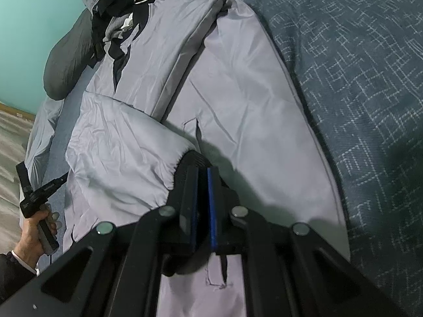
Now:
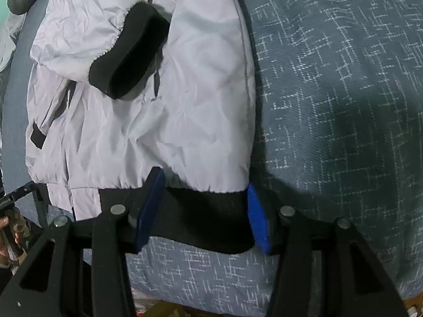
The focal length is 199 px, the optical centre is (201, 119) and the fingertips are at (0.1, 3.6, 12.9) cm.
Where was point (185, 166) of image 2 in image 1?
out of view
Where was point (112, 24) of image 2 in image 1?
[158, 177]
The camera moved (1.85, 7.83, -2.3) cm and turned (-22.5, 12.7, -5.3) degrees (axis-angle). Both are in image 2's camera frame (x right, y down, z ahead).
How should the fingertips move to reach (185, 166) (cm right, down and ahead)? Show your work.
Match in image 1: out of view, so can't triangulate
Depth ≈ 12.5 cm
Right of the camera = (x - centre x) · depth / focal length = (185 - 201) · 12.5 / 199 = -1.0 cm
Down from the camera = (y - centre y) · depth / focal length = (166 - 119) · 12.5 / 199 = 3.0 cm
Offset = (right, down, depth) - fingertips = (-1.0, 3.0, 12.5) - (0.1, 3.6, 12.9) = (-1.1, -0.6, -0.4) cm
Between the fingers? yes
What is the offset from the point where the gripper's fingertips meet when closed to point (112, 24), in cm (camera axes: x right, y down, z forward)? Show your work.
Match in image 1: (158, 177)
Lens distortion: too large to triangulate
Depth ≈ 18.4 cm
Right of the camera ≈ -9.7 cm
Down from the camera ≈ -10.4 cm
Offset = (right, down, depth) - fingertips = (-9.7, -10.4, 18.4) - (0.1, 3.6, 12.9) = (-9.8, -14.0, 5.5) cm
Between the fingers? no
